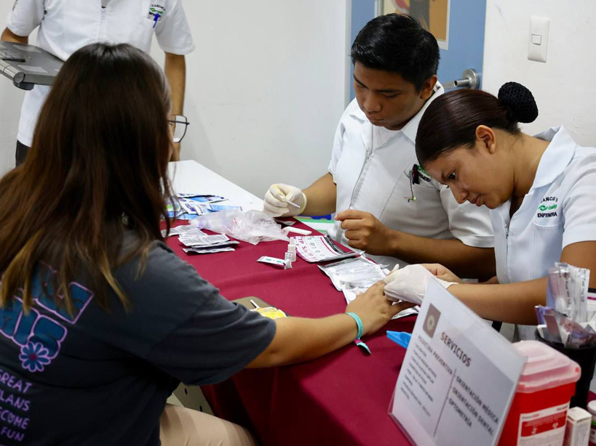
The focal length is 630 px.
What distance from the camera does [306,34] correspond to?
3.58 m

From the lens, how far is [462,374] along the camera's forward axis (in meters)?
0.88

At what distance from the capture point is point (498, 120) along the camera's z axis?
4.45 feet

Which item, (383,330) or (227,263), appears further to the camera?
(227,263)

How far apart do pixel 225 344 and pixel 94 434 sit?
256 millimetres

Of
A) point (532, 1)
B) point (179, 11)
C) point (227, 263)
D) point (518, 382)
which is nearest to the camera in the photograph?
point (518, 382)

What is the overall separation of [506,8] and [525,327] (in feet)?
4.50

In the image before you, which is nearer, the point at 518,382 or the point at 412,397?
the point at 518,382

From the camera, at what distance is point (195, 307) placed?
3.21 feet

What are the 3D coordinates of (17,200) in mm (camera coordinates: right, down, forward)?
(-466, -37, 1041)

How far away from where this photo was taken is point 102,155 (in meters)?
1.00

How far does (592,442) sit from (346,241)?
1160 mm

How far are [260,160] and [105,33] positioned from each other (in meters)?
1.38

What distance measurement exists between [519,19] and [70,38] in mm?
1743

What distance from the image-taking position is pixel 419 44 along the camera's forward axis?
1683mm

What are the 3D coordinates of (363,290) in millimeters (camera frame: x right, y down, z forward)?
(162, 167, 1559)

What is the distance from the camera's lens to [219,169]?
366cm

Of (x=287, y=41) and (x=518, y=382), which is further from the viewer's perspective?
(x=287, y=41)

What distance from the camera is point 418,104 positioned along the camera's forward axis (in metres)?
1.83

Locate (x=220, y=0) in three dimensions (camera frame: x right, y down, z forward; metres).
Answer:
(-0.41, -1.18, 3.32)

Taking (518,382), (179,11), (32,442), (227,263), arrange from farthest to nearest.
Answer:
(179,11), (227,263), (32,442), (518,382)

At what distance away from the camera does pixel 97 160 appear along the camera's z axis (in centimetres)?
99

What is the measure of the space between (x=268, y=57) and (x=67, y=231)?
2.75 meters
